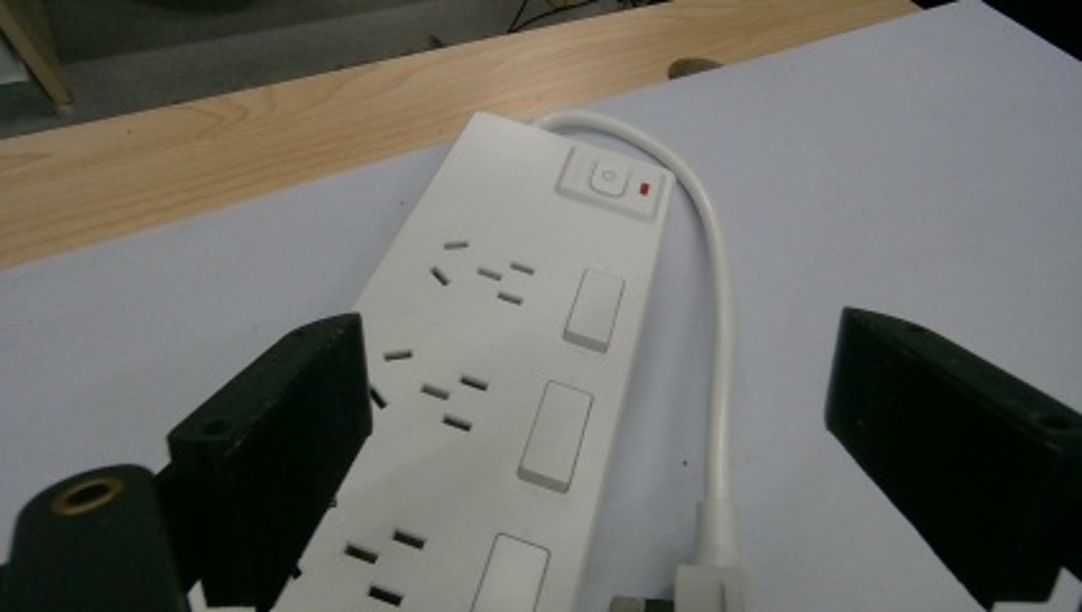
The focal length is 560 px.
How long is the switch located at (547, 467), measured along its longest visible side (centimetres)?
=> 2.9 centimetres
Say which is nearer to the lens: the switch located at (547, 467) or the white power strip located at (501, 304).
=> the switch
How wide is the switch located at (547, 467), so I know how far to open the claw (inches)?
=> 0.5 inches
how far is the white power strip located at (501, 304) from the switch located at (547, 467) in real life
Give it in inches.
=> 2.1 inches
